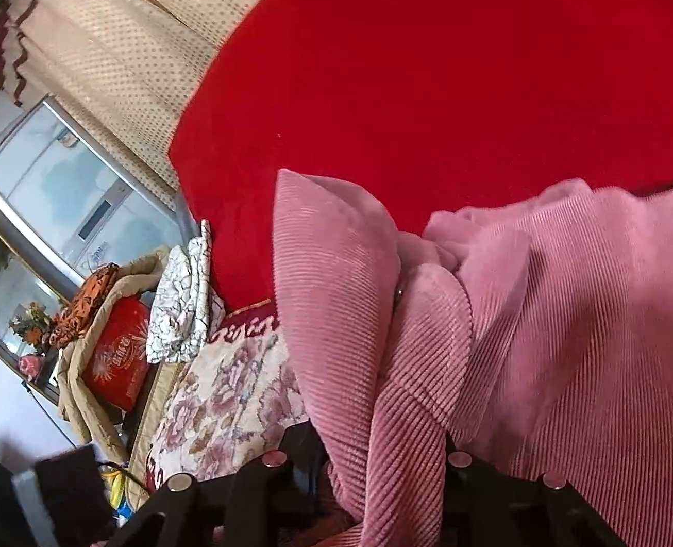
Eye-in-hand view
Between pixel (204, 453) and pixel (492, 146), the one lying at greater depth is pixel (204, 453).
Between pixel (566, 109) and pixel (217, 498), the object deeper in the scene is pixel (566, 109).
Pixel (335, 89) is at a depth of 372 millimeters.
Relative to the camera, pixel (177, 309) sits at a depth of 680 millimeters.
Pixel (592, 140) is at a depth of 189 millimeters.
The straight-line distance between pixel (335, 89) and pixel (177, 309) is 579 millimeters.
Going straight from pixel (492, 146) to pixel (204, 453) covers 486 millimeters.
